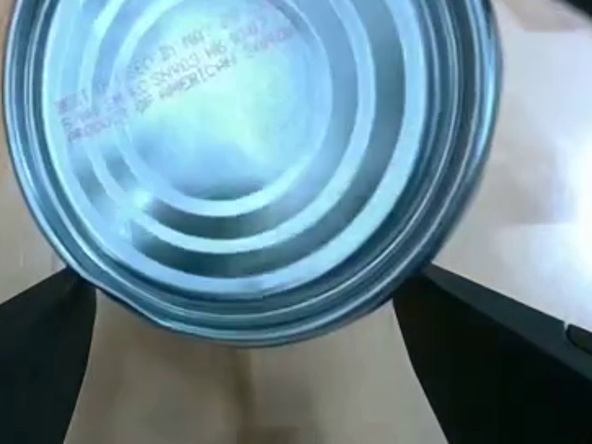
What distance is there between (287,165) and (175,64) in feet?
0.09

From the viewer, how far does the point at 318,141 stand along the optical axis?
9.9 cm

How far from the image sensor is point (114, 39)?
0.308 ft

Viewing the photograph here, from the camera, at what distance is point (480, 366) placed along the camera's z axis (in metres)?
0.09

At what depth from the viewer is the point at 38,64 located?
0.299 feet

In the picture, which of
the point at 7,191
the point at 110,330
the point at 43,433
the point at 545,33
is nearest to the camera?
the point at 43,433

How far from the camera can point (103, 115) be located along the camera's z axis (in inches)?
3.73

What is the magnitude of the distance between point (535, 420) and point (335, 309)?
1.33 inches

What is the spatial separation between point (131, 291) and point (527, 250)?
4.86 inches

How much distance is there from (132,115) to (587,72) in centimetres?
21.7

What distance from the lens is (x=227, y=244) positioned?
9.7 centimetres

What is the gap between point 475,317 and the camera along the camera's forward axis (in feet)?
0.28

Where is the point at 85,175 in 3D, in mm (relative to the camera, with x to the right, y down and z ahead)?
(-39, -9, 94)

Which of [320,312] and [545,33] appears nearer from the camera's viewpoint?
[320,312]

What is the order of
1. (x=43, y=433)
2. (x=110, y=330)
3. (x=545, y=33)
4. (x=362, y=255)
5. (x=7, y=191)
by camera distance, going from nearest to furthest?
(x=43, y=433)
(x=362, y=255)
(x=110, y=330)
(x=7, y=191)
(x=545, y=33)

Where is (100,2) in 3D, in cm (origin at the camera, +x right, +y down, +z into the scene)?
(-3.6, -4.1, 9.2)

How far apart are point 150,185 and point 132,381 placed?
52mm

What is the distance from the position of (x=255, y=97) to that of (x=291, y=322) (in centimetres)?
4.2

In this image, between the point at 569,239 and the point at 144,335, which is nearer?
the point at 144,335

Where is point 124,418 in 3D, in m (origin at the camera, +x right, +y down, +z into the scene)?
(-0.038, 0.044, 0.115)

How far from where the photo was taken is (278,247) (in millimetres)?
98

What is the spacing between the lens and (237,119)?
0.320ft

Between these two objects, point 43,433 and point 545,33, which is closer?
point 43,433
